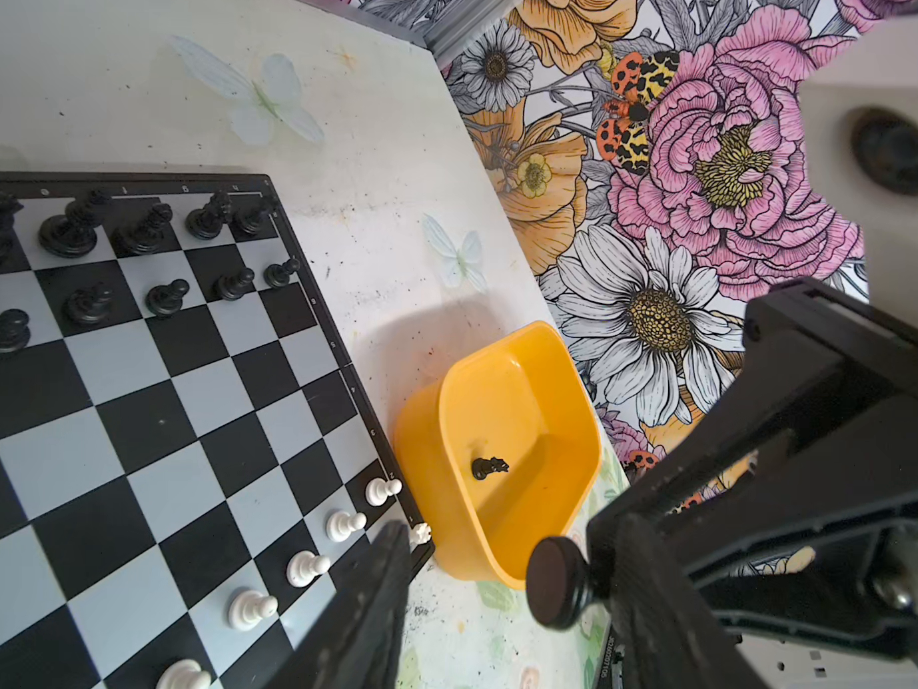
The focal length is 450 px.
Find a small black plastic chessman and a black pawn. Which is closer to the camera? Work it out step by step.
Small black plastic chessman: at (68, 236), depth ≈ 21.0 cm
Black pawn: at (2, 334), depth ≈ 18.1 cm
Compare the depths: 18.1 < 21.0
Closer: black pawn
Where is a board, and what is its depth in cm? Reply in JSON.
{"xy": [122, 467], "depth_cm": 20.5}
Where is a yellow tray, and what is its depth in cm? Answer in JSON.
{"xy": [508, 406], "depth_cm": 49.6}
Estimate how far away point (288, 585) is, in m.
0.243
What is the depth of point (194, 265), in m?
0.264
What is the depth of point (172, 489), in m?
0.217
